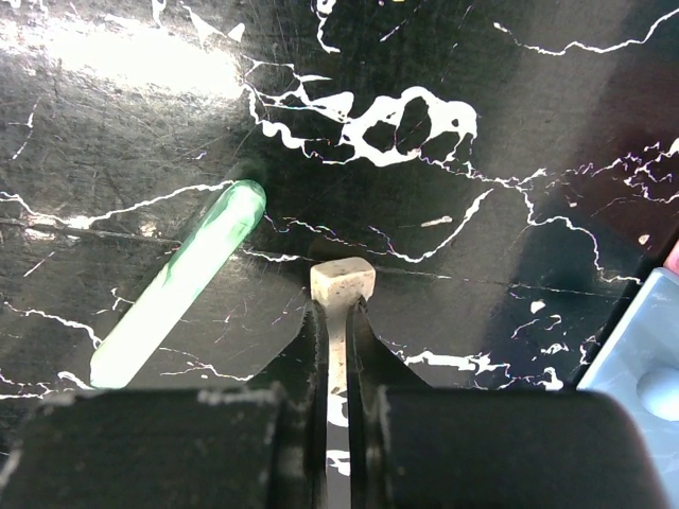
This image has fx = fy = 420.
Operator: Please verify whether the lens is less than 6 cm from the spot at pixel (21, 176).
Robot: No.
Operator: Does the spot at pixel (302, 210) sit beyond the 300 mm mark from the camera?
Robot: No.
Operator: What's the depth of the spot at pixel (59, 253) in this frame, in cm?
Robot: 13.6 cm.
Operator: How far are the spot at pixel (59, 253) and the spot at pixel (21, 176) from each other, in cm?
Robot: 2.7 cm.
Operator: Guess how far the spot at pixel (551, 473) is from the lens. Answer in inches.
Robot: 1.2 in.
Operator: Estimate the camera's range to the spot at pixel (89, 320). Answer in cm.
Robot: 15.1 cm.
